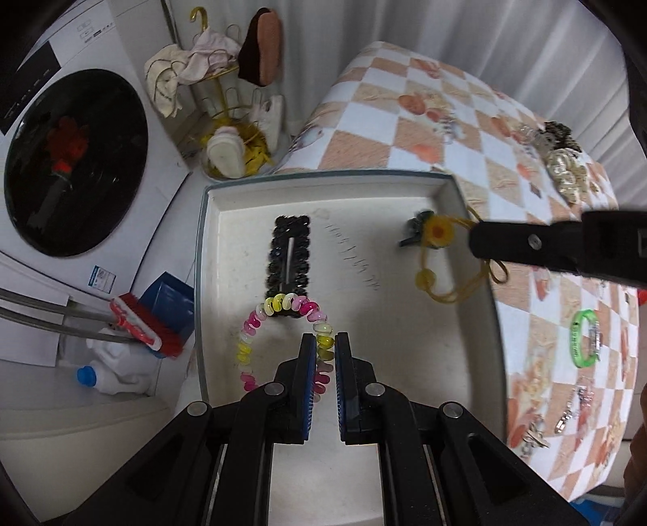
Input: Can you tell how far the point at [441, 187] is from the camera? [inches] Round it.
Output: 8 inches
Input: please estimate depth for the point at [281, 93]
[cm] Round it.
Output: 73 centimeters
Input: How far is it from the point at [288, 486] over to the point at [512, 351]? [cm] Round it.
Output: 23 centimeters
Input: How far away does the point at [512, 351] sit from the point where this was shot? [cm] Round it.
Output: 18 centimeters
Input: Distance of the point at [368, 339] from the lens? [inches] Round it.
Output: 7 inches
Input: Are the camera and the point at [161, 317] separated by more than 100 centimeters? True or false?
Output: false
